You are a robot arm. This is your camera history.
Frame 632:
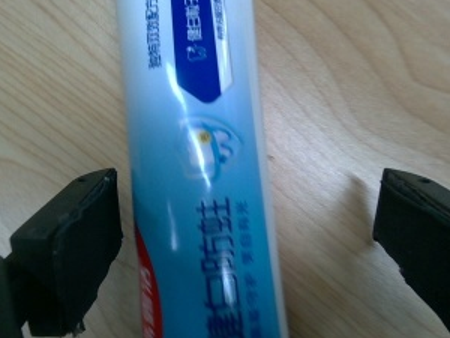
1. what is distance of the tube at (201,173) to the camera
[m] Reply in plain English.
About 0.079 m from the camera.
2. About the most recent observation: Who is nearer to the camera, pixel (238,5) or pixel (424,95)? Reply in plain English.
Pixel (238,5) sits closer.
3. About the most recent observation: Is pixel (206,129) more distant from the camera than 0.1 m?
no
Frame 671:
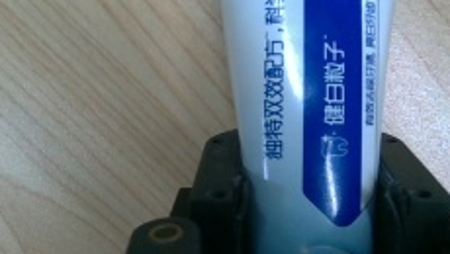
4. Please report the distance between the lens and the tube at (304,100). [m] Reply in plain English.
Approximately 0.073 m.
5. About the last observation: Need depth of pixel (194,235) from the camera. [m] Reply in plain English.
About 0.068 m.
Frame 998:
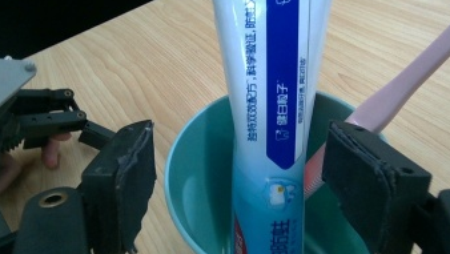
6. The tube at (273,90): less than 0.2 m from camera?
yes
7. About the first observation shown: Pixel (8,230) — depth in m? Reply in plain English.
Close to 0.111 m.
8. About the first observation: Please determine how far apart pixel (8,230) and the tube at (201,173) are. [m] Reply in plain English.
I get 0.079 m.
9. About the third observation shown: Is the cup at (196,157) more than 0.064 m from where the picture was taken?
yes
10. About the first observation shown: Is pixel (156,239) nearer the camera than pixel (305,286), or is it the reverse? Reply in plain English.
Pixel (156,239) is closer.
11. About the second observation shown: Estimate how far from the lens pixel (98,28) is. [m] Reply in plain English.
0.121 m from the camera.
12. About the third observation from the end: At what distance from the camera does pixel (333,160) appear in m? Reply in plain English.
That's 0.111 m.
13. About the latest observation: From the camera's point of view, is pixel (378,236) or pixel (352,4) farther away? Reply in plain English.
I think pixel (352,4).
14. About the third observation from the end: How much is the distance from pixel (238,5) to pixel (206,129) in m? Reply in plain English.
It's about 0.038 m.
